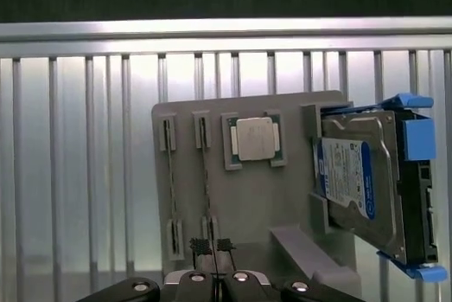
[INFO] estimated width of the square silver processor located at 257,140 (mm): 42
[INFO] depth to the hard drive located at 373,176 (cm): 24.4
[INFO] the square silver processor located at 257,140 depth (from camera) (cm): 35.0
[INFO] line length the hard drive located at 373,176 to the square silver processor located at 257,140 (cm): 12.6
